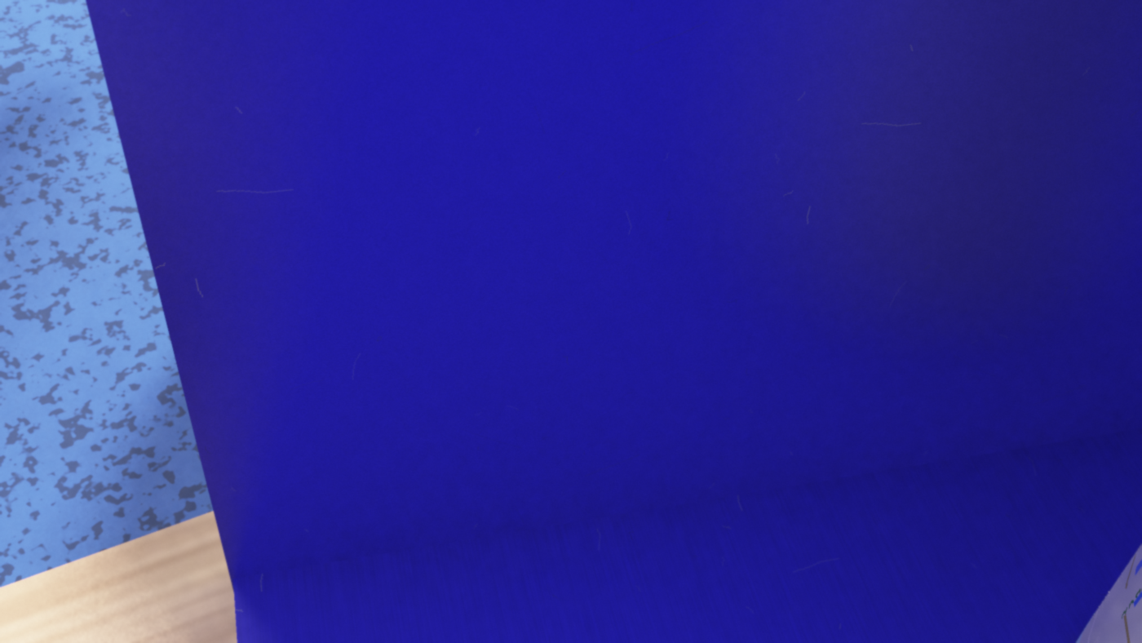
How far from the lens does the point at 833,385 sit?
0.241 meters

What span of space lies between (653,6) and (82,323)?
0.603ft

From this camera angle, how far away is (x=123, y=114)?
16.2 cm

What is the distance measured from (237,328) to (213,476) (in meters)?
0.037

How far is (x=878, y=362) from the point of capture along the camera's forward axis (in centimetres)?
23.9

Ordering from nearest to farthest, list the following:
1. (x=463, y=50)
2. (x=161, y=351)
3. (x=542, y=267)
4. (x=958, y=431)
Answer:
(x=463, y=50) < (x=542, y=267) < (x=958, y=431) < (x=161, y=351)

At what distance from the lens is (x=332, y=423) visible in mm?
215

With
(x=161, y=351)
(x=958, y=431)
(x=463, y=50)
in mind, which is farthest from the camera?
(x=161, y=351)

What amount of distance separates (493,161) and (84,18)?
25.2cm

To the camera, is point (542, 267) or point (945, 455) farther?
point (945, 455)

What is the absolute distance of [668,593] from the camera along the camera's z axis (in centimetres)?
24.3

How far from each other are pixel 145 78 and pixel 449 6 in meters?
0.039

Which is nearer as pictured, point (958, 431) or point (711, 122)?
point (711, 122)

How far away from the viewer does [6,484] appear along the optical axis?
264 mm

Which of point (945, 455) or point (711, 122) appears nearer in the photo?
point (711, 122)

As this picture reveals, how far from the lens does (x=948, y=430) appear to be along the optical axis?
262mm

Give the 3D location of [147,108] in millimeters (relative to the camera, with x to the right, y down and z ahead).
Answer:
(-54, -27, 162)

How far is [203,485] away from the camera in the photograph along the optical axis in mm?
266

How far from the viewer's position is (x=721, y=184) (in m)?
0.196

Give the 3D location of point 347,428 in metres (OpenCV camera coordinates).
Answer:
(-0.038, 0.018, 0.217)

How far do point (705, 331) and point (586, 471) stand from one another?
0.040 metres

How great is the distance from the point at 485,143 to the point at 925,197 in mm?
77

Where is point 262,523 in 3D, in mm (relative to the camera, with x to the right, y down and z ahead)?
(-56, 37, 230)
